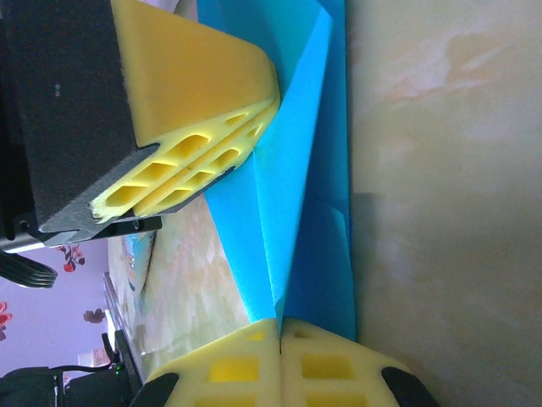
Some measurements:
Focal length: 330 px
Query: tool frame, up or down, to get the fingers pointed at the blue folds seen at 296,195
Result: up
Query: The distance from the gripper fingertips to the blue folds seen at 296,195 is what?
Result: 0.039 m
